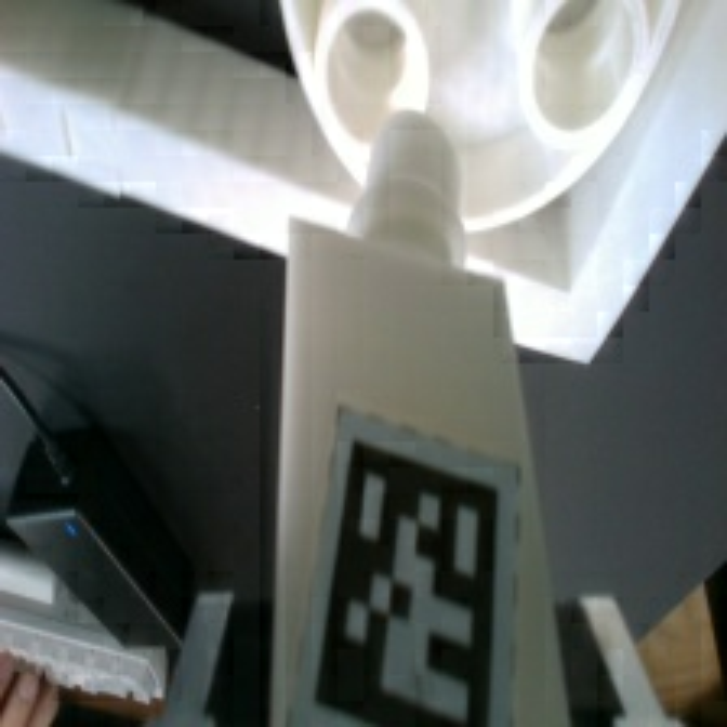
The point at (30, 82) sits 6.0 in from the camera.
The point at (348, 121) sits 6.0 in from the camera.
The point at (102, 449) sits 11.8 in from the camera.
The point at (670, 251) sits 8.1 in from the camera.
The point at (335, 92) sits 5.9 in from the camera.
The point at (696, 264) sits 8.2 in from the camera.
